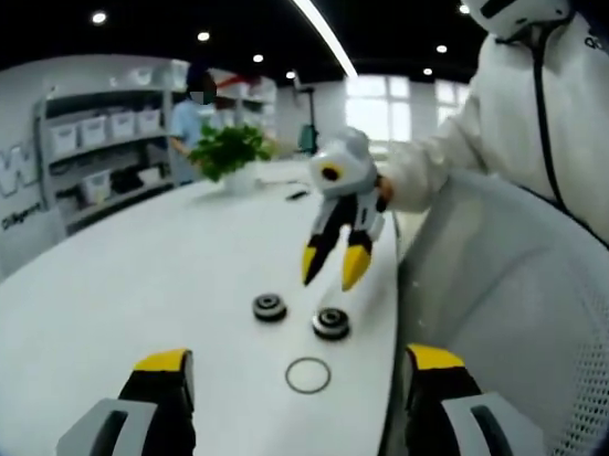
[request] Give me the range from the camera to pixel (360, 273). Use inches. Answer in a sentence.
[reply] Along the camera's viewing axis, pixel (360, 273) is 9.7 in out.
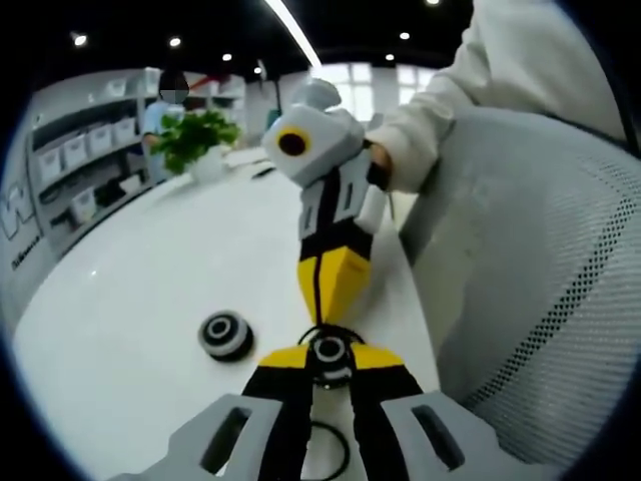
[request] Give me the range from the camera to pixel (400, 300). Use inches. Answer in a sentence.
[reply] Along the camera's viewing axis, pixel (400, 300) is 6.9 in out.
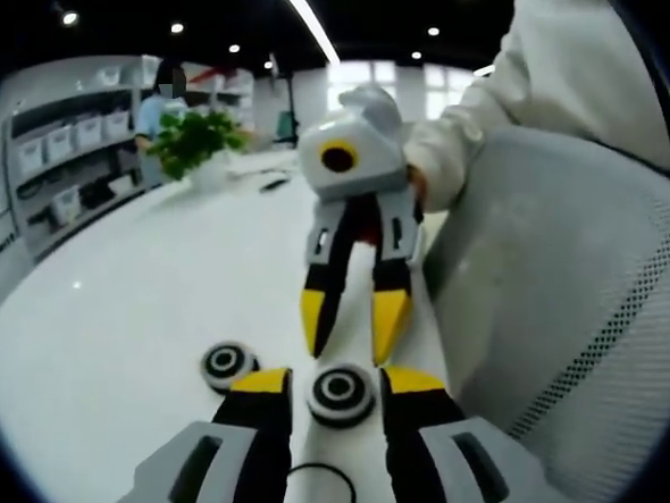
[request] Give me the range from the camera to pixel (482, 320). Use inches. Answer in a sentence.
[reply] Along the camera's viewing axis, pixel (482, 320) is 6.6 in out.
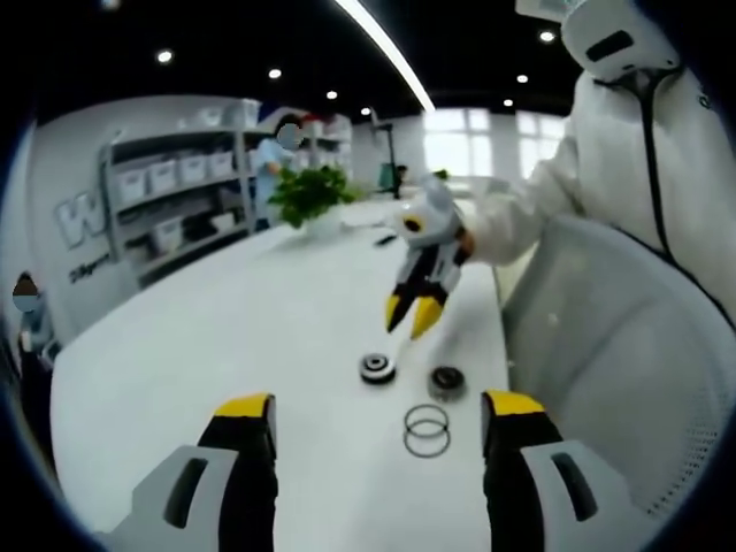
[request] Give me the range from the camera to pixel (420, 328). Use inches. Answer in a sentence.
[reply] Along the camera's viewing axis, pixel (420, 328) is 10.5 in out.
